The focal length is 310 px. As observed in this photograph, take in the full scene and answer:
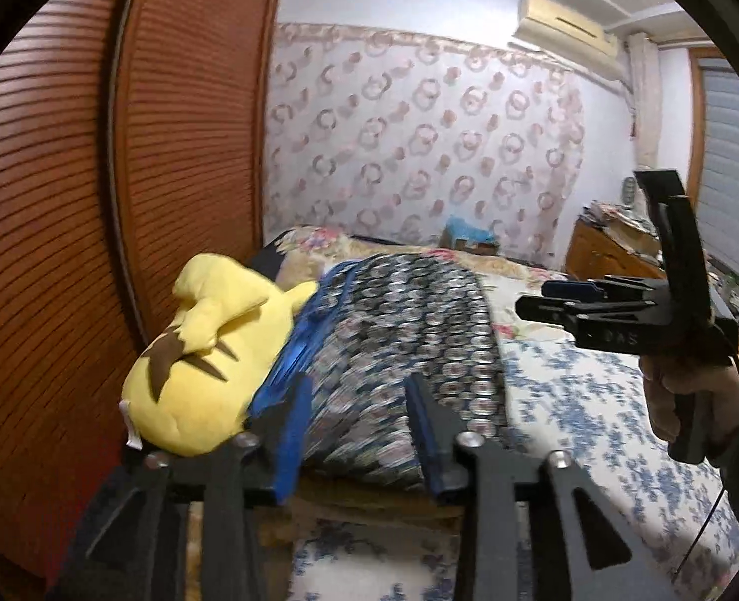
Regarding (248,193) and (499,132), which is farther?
(499,132)

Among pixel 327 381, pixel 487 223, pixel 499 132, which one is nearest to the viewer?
pixel 327 381

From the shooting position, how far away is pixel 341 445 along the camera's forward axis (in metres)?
0.157

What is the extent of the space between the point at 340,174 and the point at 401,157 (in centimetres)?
42.4

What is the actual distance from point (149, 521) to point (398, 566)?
0.636ft

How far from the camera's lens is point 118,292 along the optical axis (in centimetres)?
50.0

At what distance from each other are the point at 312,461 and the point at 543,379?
31.2 cm

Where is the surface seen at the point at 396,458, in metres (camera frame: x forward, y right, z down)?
(0.153, 0.016, 0.086)

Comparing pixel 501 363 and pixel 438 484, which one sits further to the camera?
pixel 501 363

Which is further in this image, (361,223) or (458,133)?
(361,223)

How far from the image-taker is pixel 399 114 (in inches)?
67.99

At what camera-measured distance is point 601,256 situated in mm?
1636

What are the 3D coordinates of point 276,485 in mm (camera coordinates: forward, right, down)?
(63, -22, 45)

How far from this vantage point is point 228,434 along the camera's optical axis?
0.337 metres

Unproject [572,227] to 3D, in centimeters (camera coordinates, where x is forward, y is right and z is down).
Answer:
(198.1, 159.3, -57.1)

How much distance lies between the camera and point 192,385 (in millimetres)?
345

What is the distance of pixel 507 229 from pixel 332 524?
7.206 feet

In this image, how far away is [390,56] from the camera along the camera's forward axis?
1.523 meters

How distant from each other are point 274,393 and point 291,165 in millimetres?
2050

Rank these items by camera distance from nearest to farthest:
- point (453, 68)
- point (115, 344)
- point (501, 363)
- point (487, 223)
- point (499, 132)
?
point (501, 363), point (115, 344), point (453, 68), point (499, 132), point (487, 223)

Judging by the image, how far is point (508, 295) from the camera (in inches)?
45.96

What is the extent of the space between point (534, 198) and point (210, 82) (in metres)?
2.059

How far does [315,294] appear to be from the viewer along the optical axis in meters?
0.311
